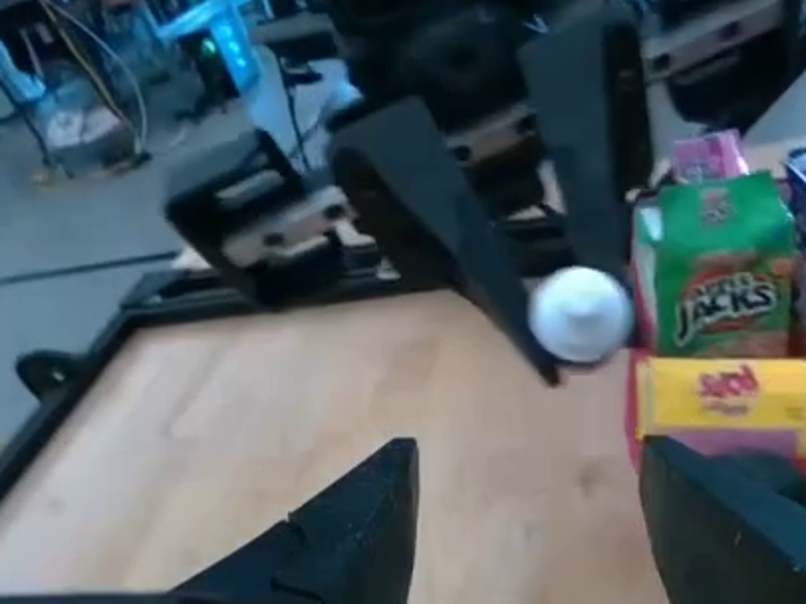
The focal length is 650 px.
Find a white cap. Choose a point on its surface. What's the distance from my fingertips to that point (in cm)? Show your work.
Where the fingertips would meet: at (525, 458), depth: about 11.0 cm
White cap: at (582, 306), depth: about 12.2 cm
Forward = object depth - fingertip depth = 12.2 - 11.0 = 1.2 cm
Right of the fingertips: about 1.2 cm
Down from the fingertips: about -2.7 cm
Total distance = sqrt(forward^2 + right^2 + down^2) = sqrt(1.2^2 + 1.2^2 + (-2.7)^2) = 3.2 cm
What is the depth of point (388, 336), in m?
0.55
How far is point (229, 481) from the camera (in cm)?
46.2
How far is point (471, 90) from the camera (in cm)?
17.4
